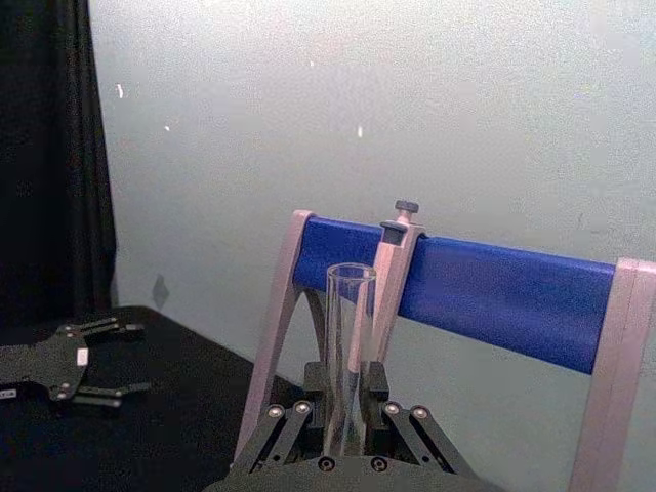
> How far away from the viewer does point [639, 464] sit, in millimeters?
I'd estimate 332 mm.
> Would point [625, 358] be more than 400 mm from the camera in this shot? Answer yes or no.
No.
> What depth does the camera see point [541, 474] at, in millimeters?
385 mm or so.
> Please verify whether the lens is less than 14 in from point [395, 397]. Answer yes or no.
No.
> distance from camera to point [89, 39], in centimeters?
Its depth is about 87.0 cm.
